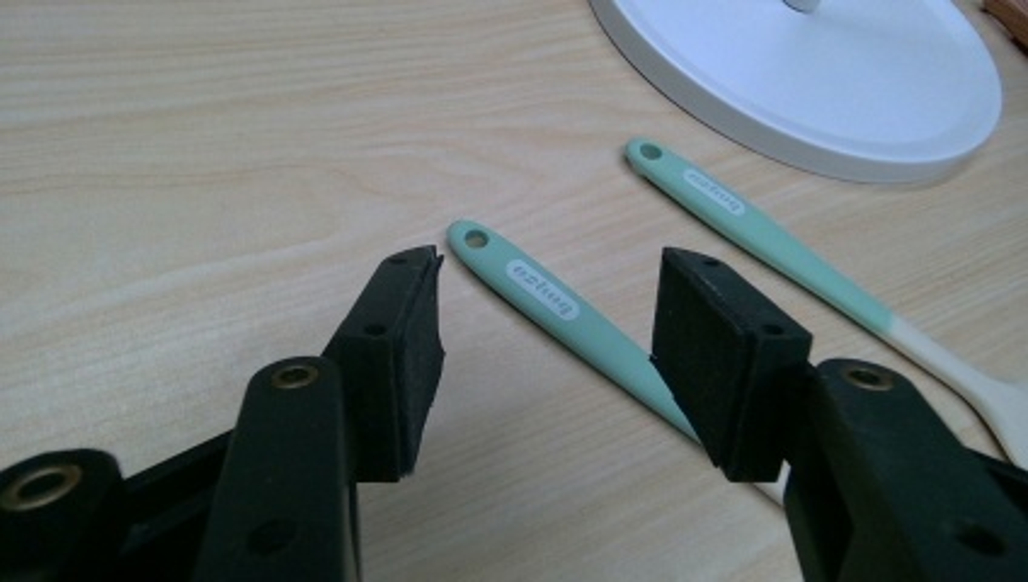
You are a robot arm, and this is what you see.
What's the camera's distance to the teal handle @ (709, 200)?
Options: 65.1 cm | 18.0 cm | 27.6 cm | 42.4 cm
18.0 cm
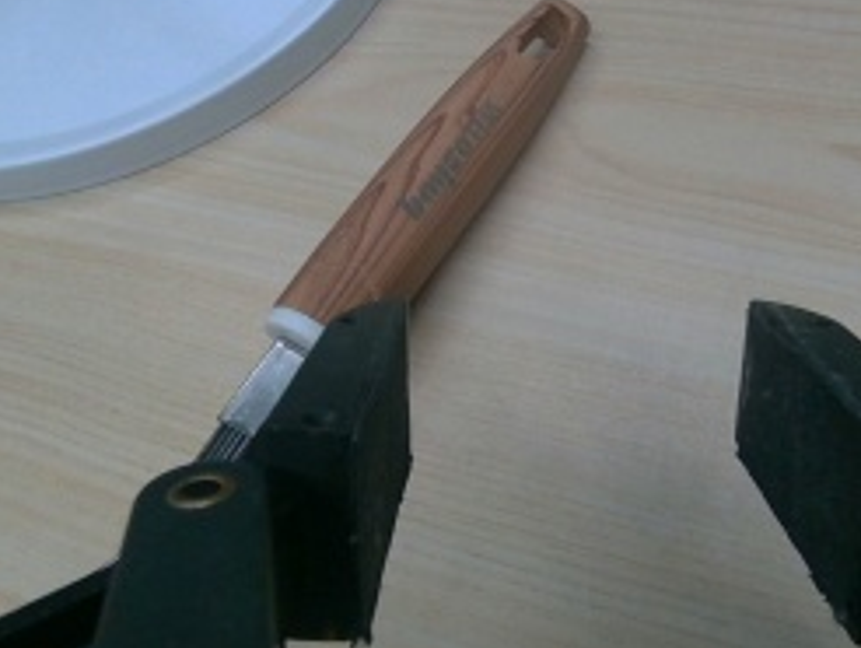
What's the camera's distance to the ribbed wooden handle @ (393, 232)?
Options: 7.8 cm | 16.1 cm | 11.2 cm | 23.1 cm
16.1 cm
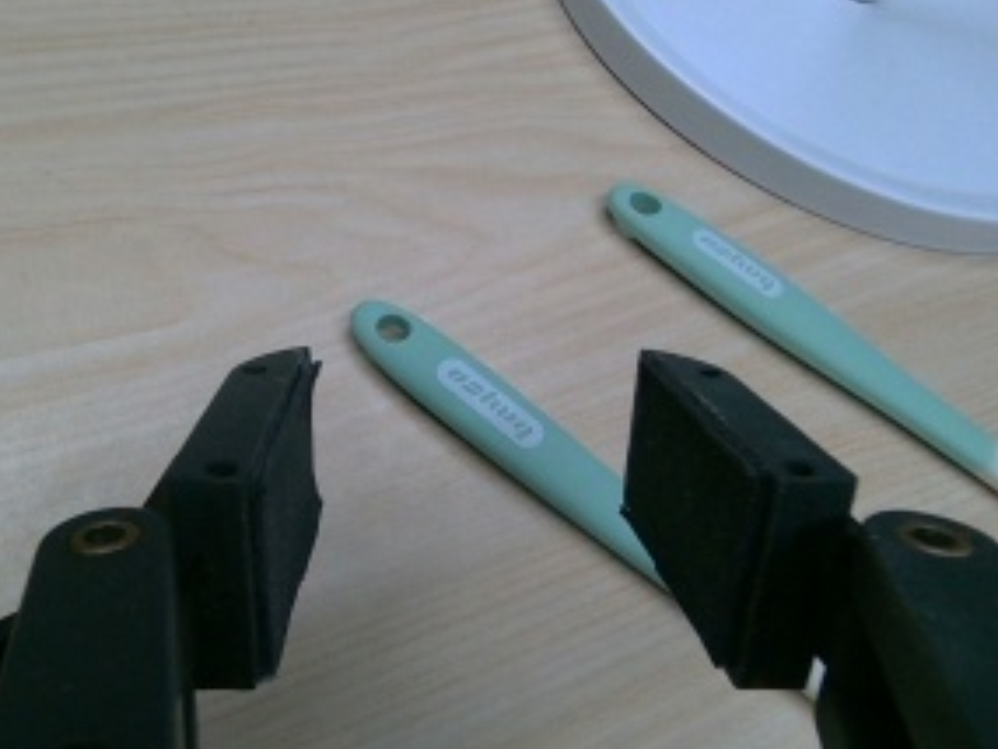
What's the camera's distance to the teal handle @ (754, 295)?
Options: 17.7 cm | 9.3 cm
17.7 cm
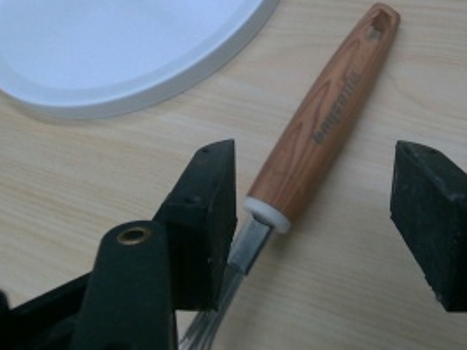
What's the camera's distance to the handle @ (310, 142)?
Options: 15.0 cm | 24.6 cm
15.0 cm
